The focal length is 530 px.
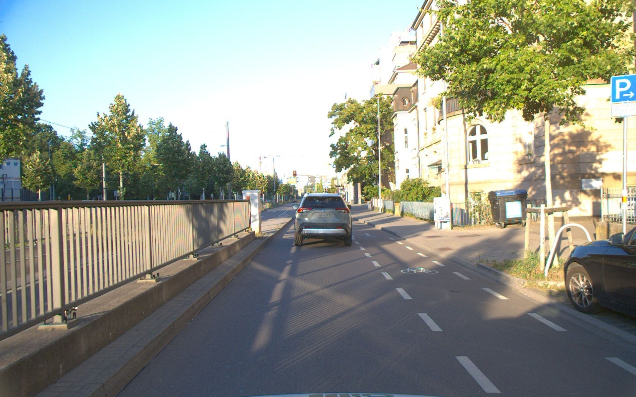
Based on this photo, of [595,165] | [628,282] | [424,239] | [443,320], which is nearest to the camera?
[628,282]

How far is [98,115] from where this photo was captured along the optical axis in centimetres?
2600

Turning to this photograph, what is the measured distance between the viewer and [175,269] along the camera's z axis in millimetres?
8426

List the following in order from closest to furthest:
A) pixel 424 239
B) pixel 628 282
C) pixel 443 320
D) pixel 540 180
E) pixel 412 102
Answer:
pixel 628 282
pixel 443 320
pixel 424 239
pixel 540 180
pixel 412 102

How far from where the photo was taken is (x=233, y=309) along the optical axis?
750 centimetres

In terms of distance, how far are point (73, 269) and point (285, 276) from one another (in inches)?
251

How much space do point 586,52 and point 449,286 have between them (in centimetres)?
476

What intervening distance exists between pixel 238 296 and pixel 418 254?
7.80m

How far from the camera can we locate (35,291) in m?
4.10

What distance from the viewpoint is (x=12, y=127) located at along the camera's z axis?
1662 centimetres

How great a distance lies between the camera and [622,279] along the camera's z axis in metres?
6.22

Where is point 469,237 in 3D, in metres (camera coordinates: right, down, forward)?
(5.17, 1.40, 18.88)

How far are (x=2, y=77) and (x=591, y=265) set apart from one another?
1603 cm

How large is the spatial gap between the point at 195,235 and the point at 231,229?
4058 mm

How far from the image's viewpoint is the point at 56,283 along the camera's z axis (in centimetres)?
438

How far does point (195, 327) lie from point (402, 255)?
9271 mm

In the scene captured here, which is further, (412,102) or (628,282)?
(412,102)

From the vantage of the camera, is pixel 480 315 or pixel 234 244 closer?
pixel 480 315

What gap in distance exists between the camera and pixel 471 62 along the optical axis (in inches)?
421

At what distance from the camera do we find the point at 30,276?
4.04 m

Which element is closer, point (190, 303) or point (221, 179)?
point (190, 303)

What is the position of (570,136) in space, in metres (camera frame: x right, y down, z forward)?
(9.83, -2.22, 21.23)

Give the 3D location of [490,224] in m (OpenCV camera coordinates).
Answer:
(7.11, 1.17, 22.72)
